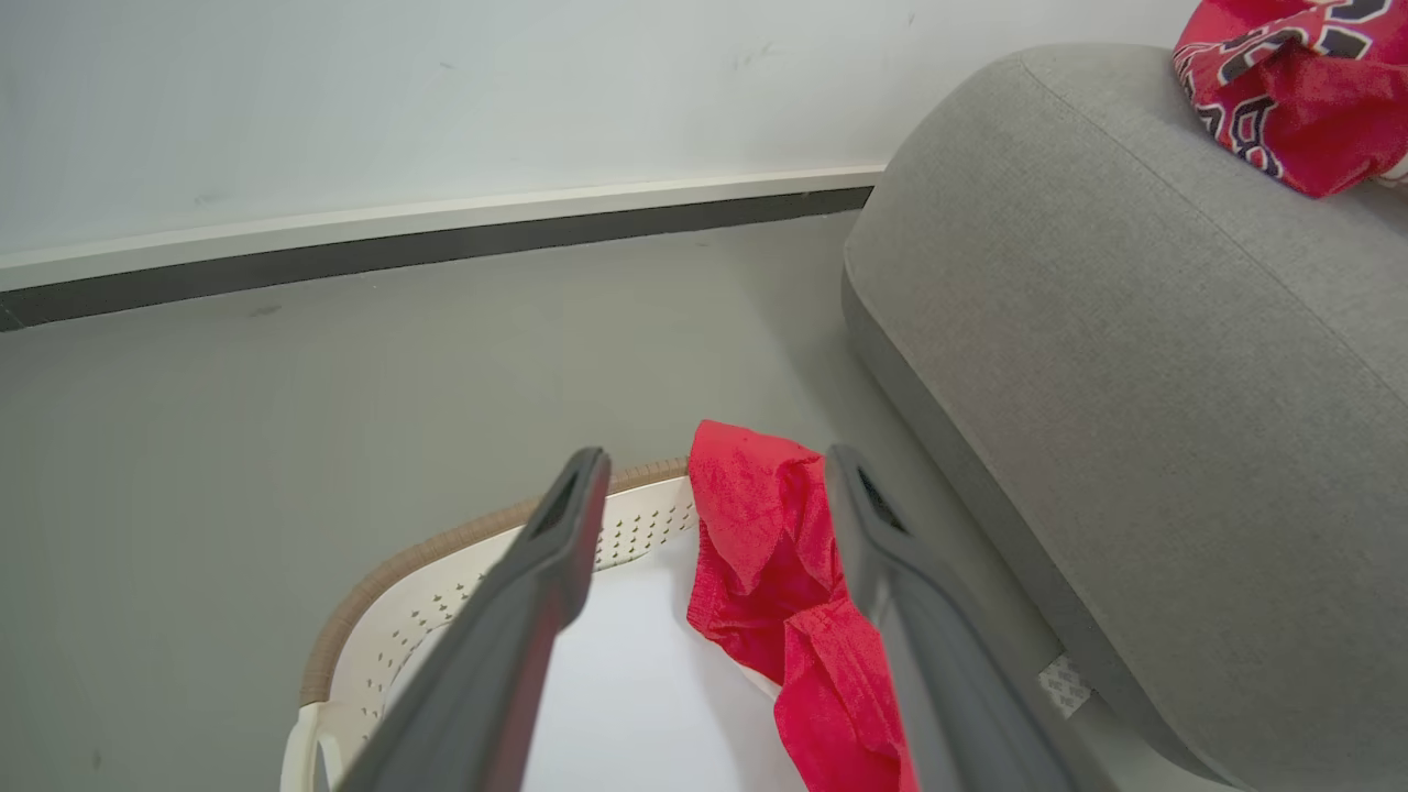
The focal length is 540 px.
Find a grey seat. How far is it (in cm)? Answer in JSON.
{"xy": [1126, 315], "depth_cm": 33.2}
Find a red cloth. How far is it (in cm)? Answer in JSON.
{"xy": [770, 614], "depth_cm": 35.3}
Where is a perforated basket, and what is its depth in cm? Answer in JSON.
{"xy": [403, 603], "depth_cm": 27.9}
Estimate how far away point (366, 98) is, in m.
0.418
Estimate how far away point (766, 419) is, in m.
0.559
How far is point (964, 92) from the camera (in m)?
0.412
